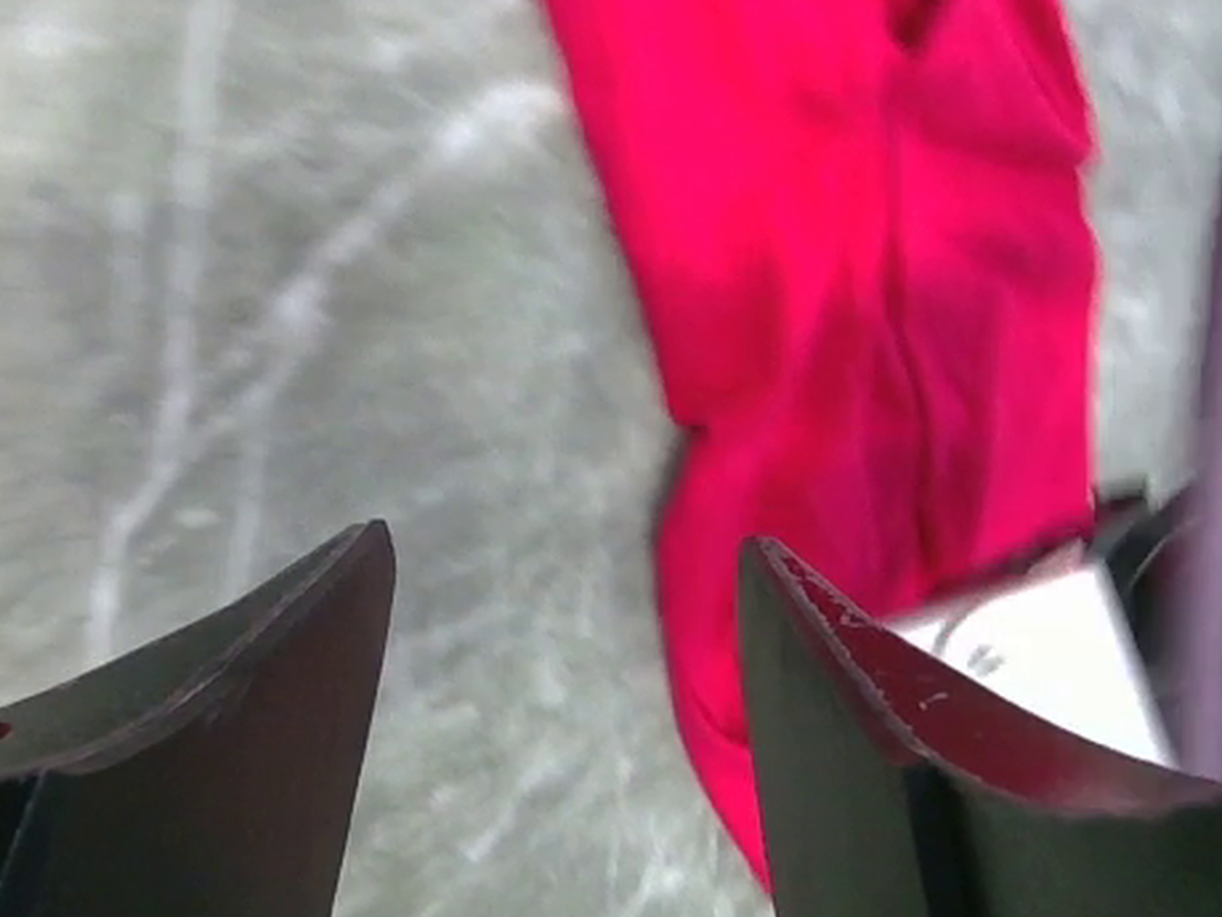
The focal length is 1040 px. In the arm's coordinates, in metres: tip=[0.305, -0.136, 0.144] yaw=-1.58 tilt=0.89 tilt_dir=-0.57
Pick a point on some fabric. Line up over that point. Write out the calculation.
Fabric: pixel (803, 11)
Going straight down, the gripper lands at: (293, 426)
Gap right in the picture ≈ 0.141 m
Gap up in the picture ≈ 0.111 m
Picture right, in the arm's axes = (cos(yaw), sin(yaw)) = (cos(-1.58), sin(-1.58)) = (-0.009, -1.000)
Picture up, in the arm's axes = (-sin(yaw), cos(yaw)) = (1.000, -0.009)
Move = gap right × picture right + gap up × picture up = 0.141 × (-0.009, -1.000) + 0.111 × (1.000, -0.009) = (0.110, -0.142) m
New position = tip + move = (0.305, -0.136) + (0.110, -0.142) = (0.415, -0.278) m
Length of the move = √(0.110² + (-0.142)²) = 0.180 m
Already lined up (within 0.02 m)? 0.180 ≥ 0.02, so no
